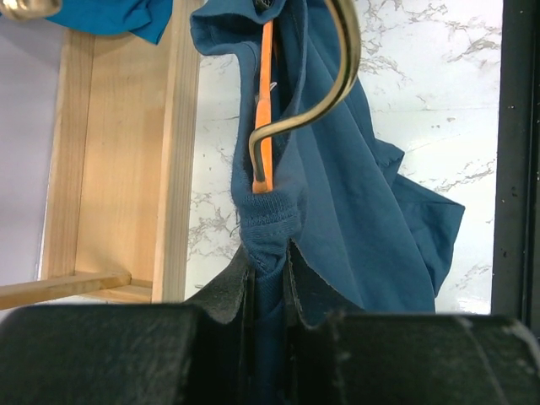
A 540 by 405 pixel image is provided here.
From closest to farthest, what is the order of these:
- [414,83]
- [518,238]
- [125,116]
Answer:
[518,238]
[414,83]
[125,116]

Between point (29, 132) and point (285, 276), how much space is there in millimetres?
654

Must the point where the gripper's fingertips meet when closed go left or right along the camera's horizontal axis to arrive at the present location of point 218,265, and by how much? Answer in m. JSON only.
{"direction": "left", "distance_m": 0.077}

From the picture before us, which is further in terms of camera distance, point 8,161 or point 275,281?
point 8,161

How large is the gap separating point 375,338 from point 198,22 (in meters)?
0.211

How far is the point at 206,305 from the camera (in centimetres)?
7.7

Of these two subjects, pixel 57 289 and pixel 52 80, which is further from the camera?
pixel 52 80

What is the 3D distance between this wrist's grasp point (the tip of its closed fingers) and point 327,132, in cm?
17.7

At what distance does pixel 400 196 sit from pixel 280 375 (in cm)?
31.3

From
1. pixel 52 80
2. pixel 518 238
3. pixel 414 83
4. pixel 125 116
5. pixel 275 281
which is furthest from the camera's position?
pixel 52 80

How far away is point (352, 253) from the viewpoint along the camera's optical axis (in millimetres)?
329

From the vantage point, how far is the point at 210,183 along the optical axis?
18.90 inches

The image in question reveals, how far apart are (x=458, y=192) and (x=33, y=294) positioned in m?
0.494

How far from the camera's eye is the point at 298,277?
0.099 m

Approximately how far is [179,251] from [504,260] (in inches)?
15.70

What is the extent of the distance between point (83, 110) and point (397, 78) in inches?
19.93

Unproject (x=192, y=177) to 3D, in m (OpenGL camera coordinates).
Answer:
(-0.122, 0.039, -0.492)

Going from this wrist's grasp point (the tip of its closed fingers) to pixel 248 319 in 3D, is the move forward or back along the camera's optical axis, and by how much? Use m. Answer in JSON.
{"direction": "back", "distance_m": 0.058}

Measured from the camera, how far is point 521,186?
35.1 cm

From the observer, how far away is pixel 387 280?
0.334m

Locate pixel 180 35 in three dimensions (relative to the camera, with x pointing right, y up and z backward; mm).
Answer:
(-133, 236, -459)

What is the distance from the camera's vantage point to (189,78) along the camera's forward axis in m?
0.480

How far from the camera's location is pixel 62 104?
1.745 feet

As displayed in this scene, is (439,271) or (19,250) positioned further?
(19,250)

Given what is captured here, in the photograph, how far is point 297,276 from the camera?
0.100 m

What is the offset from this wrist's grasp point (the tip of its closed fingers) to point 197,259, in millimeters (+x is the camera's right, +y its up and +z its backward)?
(-109, -62, -329)

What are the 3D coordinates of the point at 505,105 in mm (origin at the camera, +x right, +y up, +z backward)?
(254, 107, -359)
